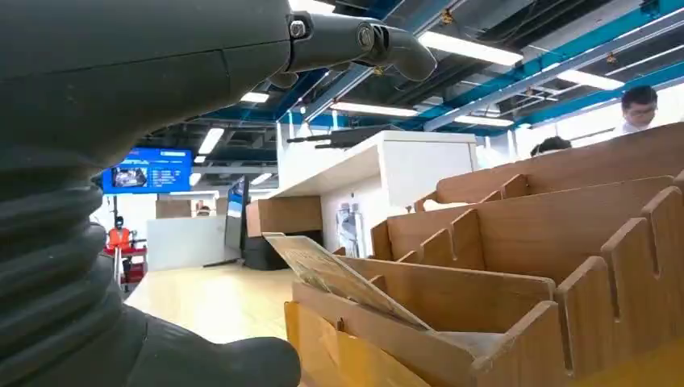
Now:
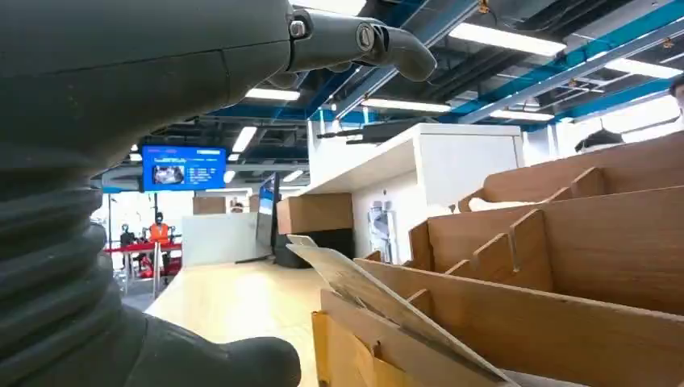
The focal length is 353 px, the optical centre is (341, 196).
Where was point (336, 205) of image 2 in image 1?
[306, 208]
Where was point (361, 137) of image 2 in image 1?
[329, 142]
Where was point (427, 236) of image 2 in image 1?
[387, 234]
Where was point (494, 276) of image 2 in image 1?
[436, 264]
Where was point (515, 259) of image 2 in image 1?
[453, 249]
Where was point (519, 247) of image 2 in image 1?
[458, 240]
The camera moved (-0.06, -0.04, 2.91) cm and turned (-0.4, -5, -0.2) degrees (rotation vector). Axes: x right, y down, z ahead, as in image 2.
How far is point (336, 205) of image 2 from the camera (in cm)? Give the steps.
In image 1: (306, 208)
Lens distortion: small
Without the rotation = (306, 208) rotated by (0.4, 5, 0.2) degrees = (337, 205)
Shift in x = 337 - 336 = 1 px, too small to triangulate
Estimated depth ≈ 109.7 cm
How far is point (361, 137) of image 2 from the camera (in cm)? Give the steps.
In image 1: (329, 142)
Lens distortion: small
Without the rotation = (329, 142) rotated by (0.4, 5, 0.2) degrees = (360, 139)
Shift in y = 139 - 137 = 2 px, too small to triangulate
Estimated depth ≈ 67.6 cm
